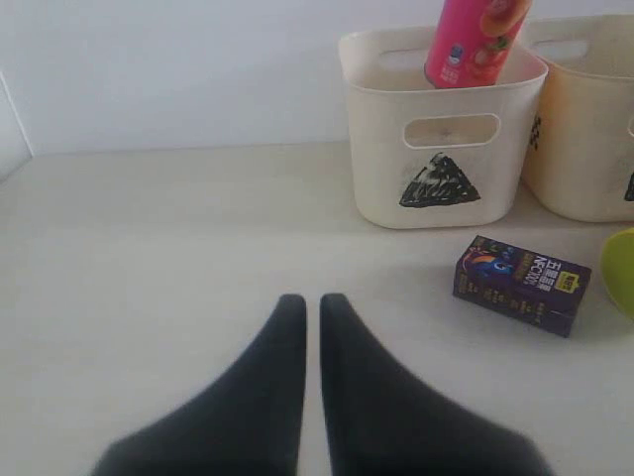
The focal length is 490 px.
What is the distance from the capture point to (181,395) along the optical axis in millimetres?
341

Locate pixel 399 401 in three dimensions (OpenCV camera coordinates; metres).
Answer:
(0.012, 0.026, 0.069)

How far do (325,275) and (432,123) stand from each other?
0.607 feet

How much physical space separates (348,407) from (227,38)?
0.631m

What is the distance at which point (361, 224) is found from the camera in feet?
1.666

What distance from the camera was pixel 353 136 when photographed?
0.462 meters

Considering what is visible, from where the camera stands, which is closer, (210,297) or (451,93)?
(451,93)

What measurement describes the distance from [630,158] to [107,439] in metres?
0.468

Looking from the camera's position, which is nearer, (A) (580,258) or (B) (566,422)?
(B) (566,422)

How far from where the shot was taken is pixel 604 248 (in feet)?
1.222

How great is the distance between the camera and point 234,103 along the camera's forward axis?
681mm

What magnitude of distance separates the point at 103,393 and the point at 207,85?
1.446ft

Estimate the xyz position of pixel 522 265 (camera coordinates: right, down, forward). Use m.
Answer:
(0.160, 0.038, 0.378)

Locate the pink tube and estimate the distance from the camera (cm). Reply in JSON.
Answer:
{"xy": [476, 40], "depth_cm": 41.3}

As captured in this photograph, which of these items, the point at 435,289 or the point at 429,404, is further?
the point at 435,289

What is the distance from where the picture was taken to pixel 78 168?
685 mm

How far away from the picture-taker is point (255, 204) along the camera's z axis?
0.560m

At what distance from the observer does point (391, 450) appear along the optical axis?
5.3cm
